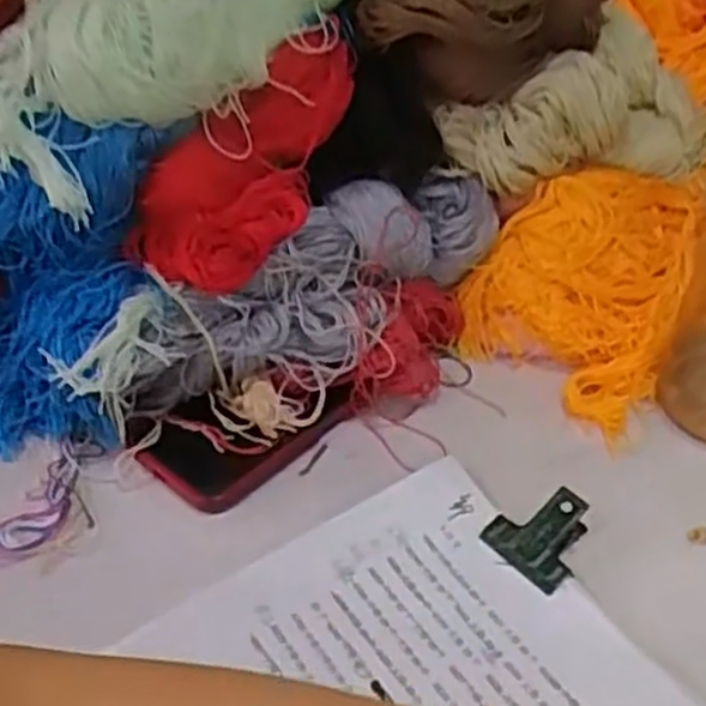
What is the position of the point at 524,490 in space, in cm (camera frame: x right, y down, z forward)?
(9.3, 7.5, 51.9)

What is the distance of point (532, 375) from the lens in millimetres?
581

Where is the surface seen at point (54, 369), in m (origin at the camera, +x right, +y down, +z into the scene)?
(-0.160, 0.009, 0.522)

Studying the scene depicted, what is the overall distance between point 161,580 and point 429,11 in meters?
0.341

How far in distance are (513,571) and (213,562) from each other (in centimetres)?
15.0

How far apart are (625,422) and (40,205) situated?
0.349 metres

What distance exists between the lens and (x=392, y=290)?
1.890 feet

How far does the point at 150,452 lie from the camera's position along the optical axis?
0.528m

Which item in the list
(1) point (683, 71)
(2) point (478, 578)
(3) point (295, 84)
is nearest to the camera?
(2) point (478, 578)

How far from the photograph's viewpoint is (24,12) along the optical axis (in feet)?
1.656

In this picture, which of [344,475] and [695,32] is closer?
[344,475]

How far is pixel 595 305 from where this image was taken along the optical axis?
0.576 m

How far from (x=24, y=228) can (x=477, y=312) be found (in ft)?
0.870

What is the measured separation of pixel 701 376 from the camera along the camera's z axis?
0.570 meters

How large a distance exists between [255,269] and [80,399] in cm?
11.7

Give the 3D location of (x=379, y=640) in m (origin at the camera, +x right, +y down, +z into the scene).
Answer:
(0.013, 0.136, 0.453)

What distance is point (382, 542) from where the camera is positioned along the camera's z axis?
48.6 centimetres

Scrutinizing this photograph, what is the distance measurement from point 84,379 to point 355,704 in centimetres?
25.3

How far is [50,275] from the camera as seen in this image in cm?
54.0

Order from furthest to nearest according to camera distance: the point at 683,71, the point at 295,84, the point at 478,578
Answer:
the point at 683,71
the point at 295,84
the point at 478,578

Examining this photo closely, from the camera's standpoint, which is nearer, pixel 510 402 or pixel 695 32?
pixel 510 402

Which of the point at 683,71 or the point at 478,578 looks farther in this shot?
the point at 683,71

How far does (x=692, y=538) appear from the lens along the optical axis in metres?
0.492
